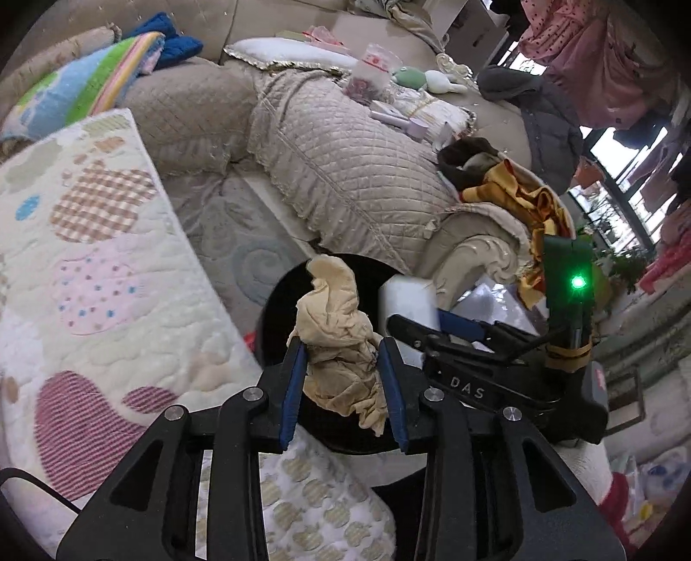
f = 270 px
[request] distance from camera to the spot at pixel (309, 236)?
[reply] around 92.0 cm
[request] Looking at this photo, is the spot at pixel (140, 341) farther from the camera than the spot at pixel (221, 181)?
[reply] no
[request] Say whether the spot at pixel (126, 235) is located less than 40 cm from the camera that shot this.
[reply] yes
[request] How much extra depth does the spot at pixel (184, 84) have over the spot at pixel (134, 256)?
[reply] around 43.0 cm
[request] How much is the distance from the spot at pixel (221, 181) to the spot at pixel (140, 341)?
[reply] around 96.4 cm
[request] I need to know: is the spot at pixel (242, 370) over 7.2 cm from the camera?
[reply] yes
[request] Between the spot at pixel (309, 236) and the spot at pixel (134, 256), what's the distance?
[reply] around 76.9 cm
